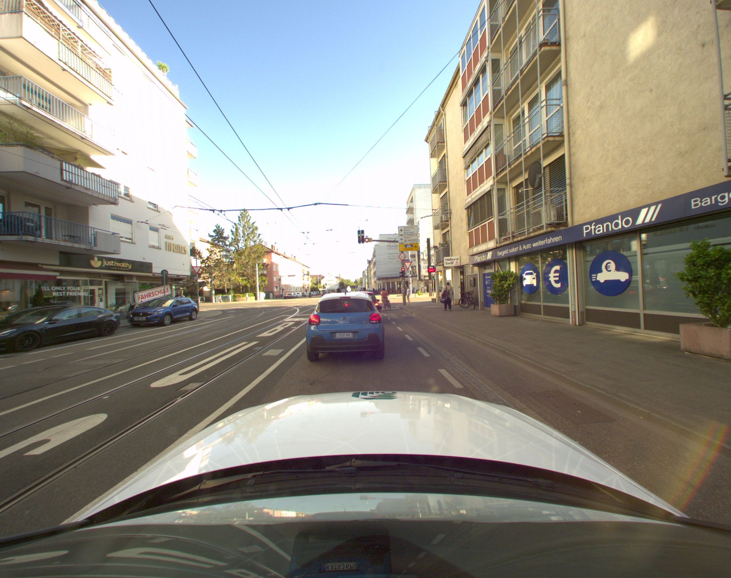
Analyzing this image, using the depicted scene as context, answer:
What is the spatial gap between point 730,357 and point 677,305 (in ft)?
6.04

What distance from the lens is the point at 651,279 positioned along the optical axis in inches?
247

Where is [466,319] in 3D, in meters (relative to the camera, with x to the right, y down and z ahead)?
(3.93, 1.29, 11.19)

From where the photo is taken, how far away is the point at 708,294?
4.54m

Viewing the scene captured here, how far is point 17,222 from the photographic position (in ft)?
36.6

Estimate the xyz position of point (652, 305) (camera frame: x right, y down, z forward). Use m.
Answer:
(6.43, 0.41, 6.23)

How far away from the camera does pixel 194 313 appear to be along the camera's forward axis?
1801 centimetres

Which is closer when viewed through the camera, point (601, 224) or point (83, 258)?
point (601, 224)

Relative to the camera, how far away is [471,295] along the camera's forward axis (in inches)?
598

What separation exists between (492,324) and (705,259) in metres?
5.28

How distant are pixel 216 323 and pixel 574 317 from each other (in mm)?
15387

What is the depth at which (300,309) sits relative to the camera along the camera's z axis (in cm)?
2253

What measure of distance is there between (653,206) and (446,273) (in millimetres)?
15483

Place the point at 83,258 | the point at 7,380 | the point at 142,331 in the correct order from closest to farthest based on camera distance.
the point at 7,380 → the point at 142,331 → the point at 83,258

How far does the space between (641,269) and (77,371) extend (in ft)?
41.6

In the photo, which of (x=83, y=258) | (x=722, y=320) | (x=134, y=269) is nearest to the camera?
(x=722, y=320)

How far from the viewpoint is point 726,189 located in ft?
14.7

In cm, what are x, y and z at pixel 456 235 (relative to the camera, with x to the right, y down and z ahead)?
(565, -335, 1803)

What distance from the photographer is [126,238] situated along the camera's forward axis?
60.2 feet

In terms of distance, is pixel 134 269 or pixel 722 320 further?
pixel 134 269

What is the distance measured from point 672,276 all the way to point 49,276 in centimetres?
2127

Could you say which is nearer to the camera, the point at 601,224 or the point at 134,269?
the point at 601,224

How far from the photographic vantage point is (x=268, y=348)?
7.40 metres
